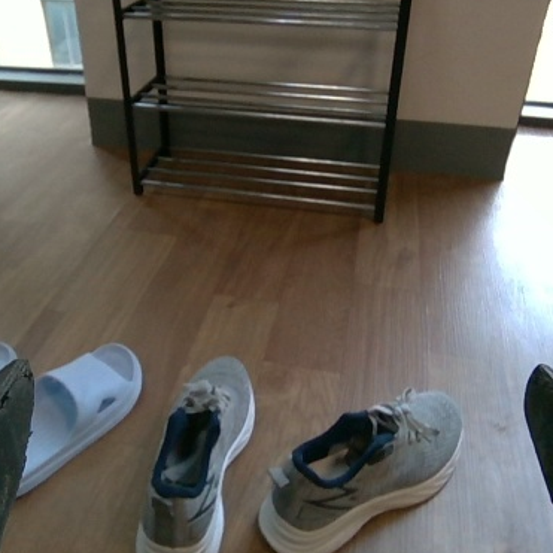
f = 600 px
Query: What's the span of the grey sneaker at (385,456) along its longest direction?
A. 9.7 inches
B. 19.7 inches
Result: A
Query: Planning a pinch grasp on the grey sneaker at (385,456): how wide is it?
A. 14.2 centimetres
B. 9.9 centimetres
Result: B
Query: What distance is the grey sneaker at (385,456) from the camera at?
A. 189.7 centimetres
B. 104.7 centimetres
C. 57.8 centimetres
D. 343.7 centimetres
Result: C
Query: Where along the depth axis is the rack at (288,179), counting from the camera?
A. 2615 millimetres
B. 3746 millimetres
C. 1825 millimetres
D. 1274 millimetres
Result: D
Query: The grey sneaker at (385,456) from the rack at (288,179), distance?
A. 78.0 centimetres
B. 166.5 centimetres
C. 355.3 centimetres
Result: A
